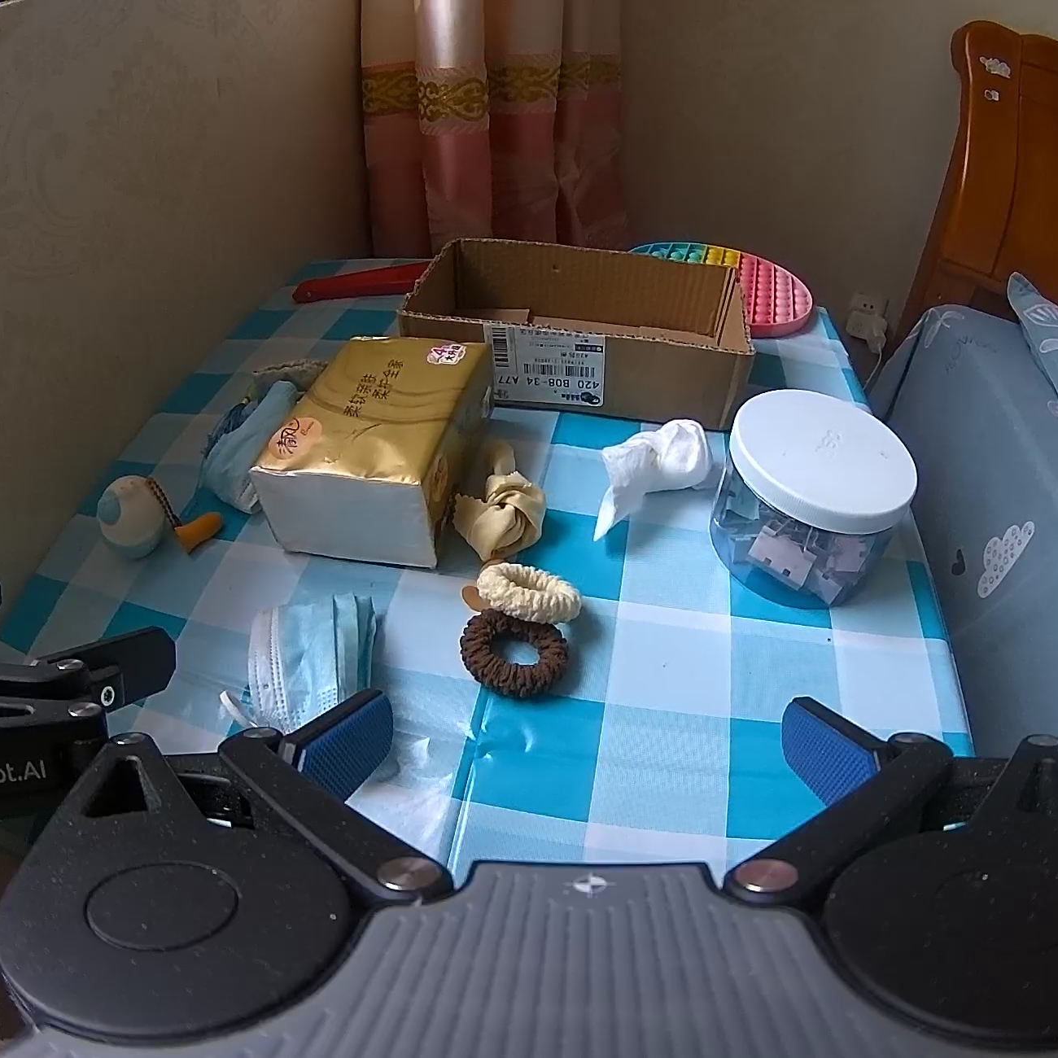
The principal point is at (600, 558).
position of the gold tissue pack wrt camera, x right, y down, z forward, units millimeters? -104, -40, 260
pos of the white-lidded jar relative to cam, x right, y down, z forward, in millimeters 102, -33, 259
